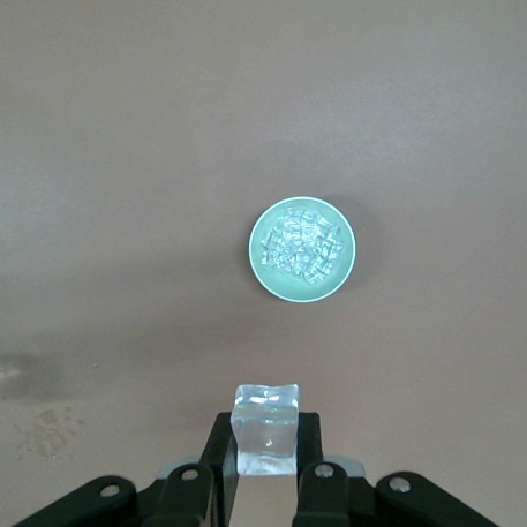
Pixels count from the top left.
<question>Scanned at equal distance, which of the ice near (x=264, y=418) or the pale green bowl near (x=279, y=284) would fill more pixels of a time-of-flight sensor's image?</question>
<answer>the pale green bowl</answer>
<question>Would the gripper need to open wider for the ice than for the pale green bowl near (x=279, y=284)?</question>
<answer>no</answer>
